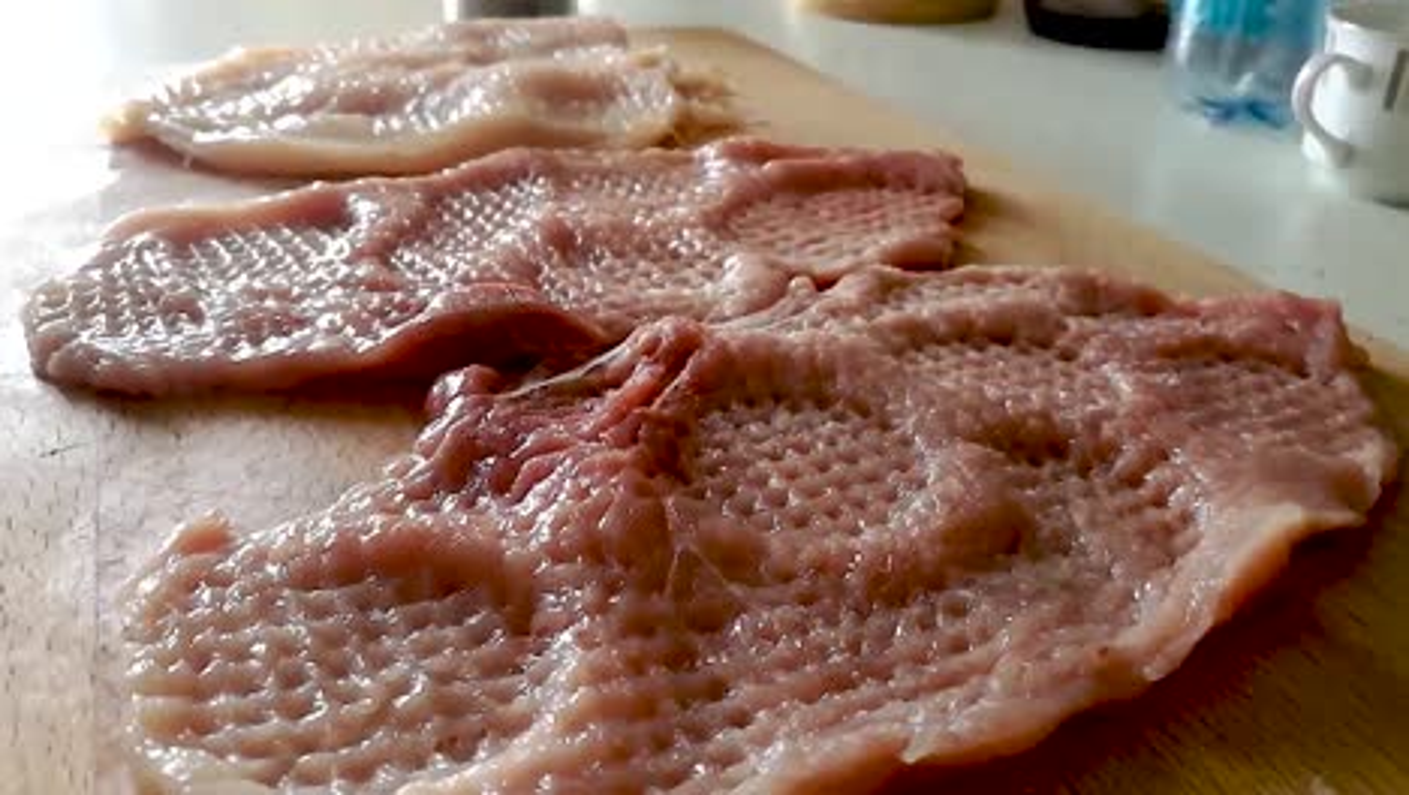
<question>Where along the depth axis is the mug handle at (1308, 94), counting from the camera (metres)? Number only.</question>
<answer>1.3</answer>
